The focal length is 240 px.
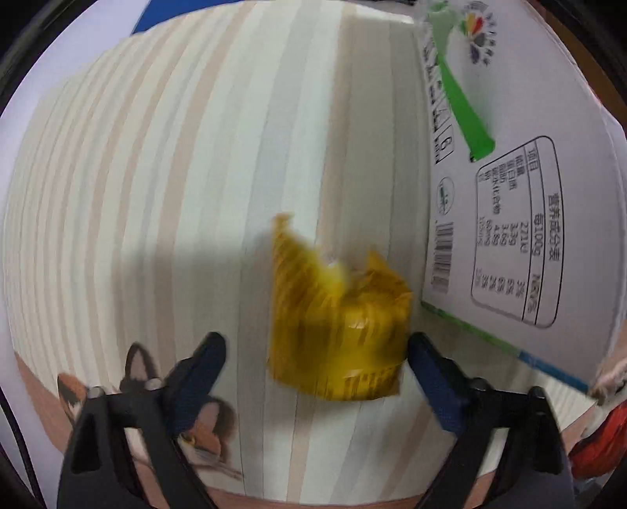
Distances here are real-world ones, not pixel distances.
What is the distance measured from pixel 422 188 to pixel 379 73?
0.088 metres

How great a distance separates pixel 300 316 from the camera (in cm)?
8.6

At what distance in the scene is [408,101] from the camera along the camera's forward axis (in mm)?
121

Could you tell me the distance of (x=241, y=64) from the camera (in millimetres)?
118

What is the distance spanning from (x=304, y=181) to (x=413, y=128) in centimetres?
7.7

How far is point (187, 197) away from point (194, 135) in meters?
0.041

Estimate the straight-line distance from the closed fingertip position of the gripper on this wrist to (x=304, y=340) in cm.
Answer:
4.6

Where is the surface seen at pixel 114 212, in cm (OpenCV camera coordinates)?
(-13.8, -3.6, 12.0)

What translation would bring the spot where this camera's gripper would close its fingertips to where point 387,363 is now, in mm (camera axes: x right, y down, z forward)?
(30, 6, -41)

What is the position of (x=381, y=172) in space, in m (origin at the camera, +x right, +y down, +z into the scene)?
(0.037, -0.051, 0.122)

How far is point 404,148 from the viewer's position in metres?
0.122

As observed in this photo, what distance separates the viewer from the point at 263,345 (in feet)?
0.402

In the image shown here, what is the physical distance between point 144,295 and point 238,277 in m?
0.067

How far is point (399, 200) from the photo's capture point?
0.402ft

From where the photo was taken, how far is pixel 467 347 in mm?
123

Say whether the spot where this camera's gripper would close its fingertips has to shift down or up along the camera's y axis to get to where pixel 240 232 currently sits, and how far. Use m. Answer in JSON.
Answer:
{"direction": "up", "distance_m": 0.052}

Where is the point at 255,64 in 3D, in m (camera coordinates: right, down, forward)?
(-0.041, -0.139, 0.119)

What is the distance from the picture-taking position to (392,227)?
0.122m

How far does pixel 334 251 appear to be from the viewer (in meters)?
0.121

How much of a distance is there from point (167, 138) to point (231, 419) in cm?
18.6

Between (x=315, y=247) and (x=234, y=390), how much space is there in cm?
9.6

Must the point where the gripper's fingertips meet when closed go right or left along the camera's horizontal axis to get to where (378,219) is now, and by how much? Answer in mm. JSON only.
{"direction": "right", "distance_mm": 34}
